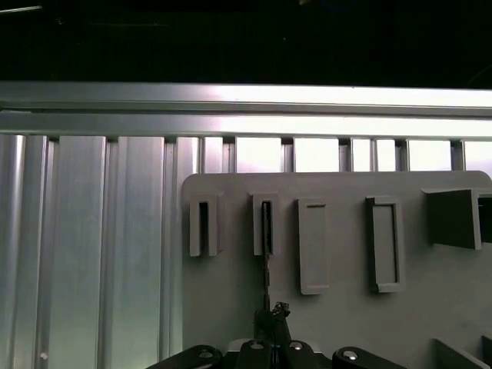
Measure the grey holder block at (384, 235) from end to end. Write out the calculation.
Physical size ≈ 5.9 cm
Edges: (383, 196), (387, 292)
Size in pixels = √((387 − 383)² + (292 − 196)²) = 96 px
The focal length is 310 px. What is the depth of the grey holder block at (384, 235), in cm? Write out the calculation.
Depth = focal length × physical size / size in pixels = 310 × 5.9 / 96 = 19.1 cm
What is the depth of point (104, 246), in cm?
19.8
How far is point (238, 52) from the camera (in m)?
0.974
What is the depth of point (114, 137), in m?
0.203
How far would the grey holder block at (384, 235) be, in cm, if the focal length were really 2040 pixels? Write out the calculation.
Depth = focal length × physical size / size in pixels = 2040 × 5.9 / 96 = 125.4 cm
